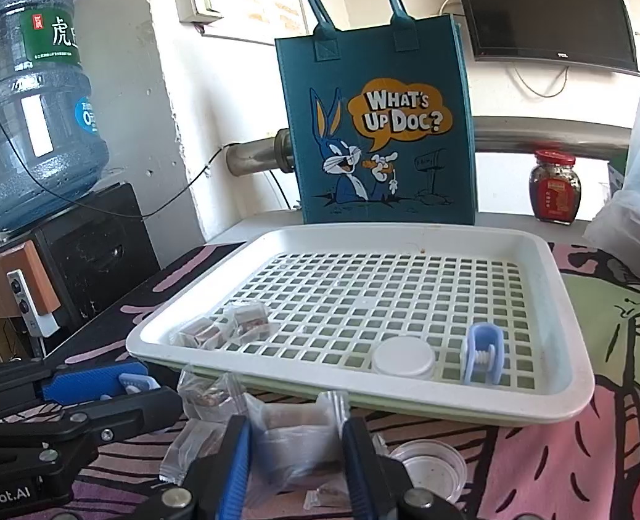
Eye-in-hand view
Give the depth of pixel [204, 38] relative to the camera. I need it in centimeters. -> 60.3
Tell me if pixel [564, 381] is beyond 10 cm from the camera. (Y/N) -> Y
Measure how far pixel [135, 33] and pixel [39, 448] are from each other. I need it in centimeters. -> 64.8
Along the viewing direction, how far away is pixel [135, 33]? I need it in centimeters. -> 50.1
